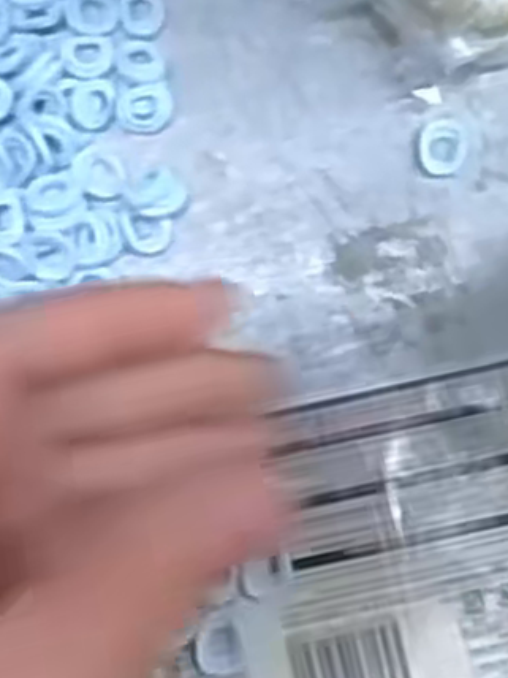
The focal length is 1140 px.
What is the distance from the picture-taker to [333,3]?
1.129ft

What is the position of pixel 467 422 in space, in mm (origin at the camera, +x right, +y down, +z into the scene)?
(62, 23, 340)

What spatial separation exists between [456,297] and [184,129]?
3.73 inches

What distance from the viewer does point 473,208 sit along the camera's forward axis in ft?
1.104

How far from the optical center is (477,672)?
332 mm

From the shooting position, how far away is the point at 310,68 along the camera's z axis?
344 millimetres

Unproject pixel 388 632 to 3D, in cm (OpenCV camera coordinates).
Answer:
(3.7, 8.1, 33.2)

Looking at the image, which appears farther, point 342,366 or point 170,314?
point 342,366

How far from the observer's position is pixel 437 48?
12.55 inches

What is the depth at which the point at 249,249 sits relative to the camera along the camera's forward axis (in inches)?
13.10

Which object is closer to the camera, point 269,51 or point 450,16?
point 450,16

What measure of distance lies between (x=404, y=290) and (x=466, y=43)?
7.3 cm

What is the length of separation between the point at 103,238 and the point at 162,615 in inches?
6.49

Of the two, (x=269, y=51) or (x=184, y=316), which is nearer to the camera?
(x=184, y=316)

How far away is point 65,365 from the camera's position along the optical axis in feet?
0.615

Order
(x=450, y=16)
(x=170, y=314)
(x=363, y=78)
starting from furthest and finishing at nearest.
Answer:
(x=363, y=78) > (x=450, y=16) > (x=170, y=314)

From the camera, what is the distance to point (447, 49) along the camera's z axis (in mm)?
318

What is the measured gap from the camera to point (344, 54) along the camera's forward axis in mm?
346

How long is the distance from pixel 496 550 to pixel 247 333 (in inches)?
3.69

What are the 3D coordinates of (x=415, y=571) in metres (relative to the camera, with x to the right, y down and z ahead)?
(0.045, 0.064, 0.335)

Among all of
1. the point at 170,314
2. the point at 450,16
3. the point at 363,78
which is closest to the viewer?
the point at 170,314

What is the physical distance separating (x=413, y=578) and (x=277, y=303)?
0.086m

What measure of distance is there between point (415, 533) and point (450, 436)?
0.029 meters
